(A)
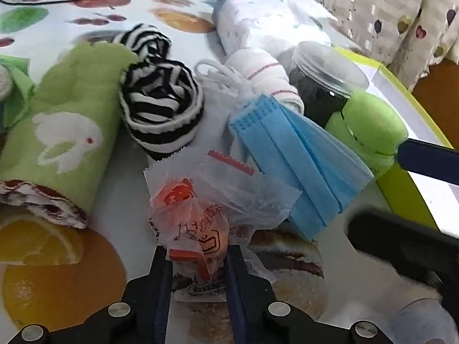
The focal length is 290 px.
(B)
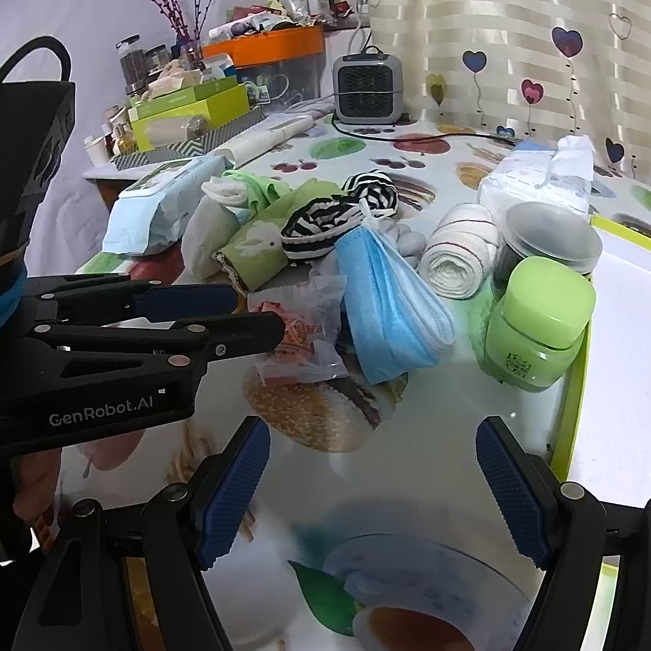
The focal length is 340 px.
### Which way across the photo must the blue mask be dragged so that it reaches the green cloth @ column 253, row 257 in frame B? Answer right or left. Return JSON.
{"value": "left"}

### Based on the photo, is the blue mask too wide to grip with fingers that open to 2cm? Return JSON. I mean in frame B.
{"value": true}

